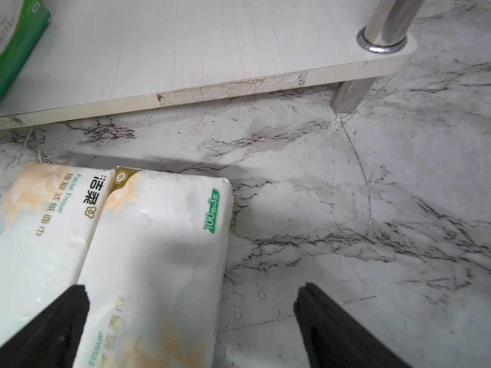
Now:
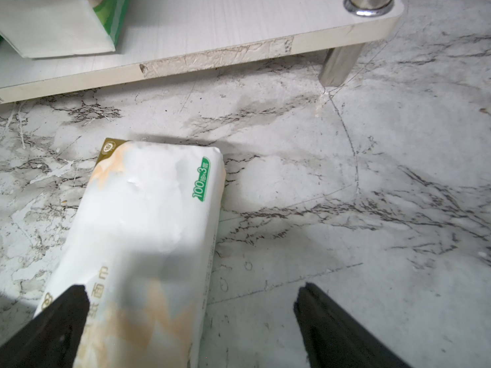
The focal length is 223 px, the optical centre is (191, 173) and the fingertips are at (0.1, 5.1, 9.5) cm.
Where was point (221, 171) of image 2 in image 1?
[231, 201]
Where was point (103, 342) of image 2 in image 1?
out of view
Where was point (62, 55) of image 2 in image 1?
[81, 83]
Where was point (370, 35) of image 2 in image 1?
[383, 70]
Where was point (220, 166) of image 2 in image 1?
[230, 196]
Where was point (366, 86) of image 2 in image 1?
[378, 114]
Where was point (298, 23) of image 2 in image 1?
[311, 58]
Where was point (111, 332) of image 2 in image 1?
[128, 364]
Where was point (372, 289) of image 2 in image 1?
[386, 323]
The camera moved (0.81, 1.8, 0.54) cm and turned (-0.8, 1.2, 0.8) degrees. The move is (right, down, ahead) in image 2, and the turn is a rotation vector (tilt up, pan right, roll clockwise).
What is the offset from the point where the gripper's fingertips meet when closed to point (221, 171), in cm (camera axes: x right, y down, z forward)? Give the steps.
In image 1: (231, 201)
Lens distortion: small
With the camera's turn undone = (231, 201) rotated by (0.8, -1.2, -0.8) degrees = (226, 197)
Parallax in y = 197 - 171 = 26 px
Pixels from centre = 197 - 173 = 24 px
Depth = (focal length * move down - pixels from centre * move ahead) / parallax = (223 * 1.8 - 24 * 0.54) / 26 = (401.4 - 12.96) / 26 = 388.44 / 26 = 14.9 cm
Right of the camera = (x - centre x) * depth / focal length = (221 - 191) * 14.9 / 223 = 2.0 cm
Down from the camera = (y - centre y) * depth / focal length = (171 - 173) * 14.9 / 223 = -0.1 cm
From the fingertips = (right, down, depth) - fingertips = (2.0, -0.1, 14.9) - (0.1, 5.1, 9.5) = (1.9, -5.2, 5.4) cm
Between the fingers? no
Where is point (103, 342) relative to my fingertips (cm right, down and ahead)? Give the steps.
In image 1: out of view, so can't triangulate
Estimated depth ≈ 10.7 cm
Right of the camera ≈ -4.2 cm
Down from the camera ≈ 7.6 cm
From the fingertips = (right, down, depth) - fingertips = (-4.2, 7.6, 10.7) - (0.1, 5.1, 9.5) = (-4.3, 2.5, 1.2) cm
Between the fingers? no
